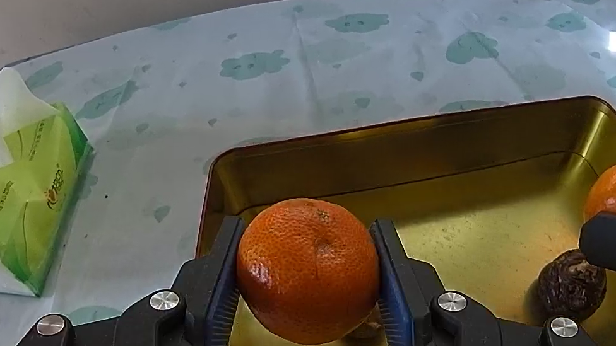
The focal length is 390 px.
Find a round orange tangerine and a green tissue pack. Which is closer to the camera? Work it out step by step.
Round orange tangerine: at (308, 270), depth ≈ 8.9 cm
Green tissue pack: at (11, 198), depth ≈ 18.3 cm
Comparison: 8.9 < 18.3
Answer: round orange tangerine
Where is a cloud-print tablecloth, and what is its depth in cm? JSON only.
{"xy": [368, 53], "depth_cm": 35.0}
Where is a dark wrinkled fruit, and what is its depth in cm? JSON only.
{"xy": [573, 283], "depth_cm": 13.6}
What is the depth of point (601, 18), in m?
0.367
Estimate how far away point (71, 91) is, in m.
0.369
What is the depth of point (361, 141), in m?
0.201
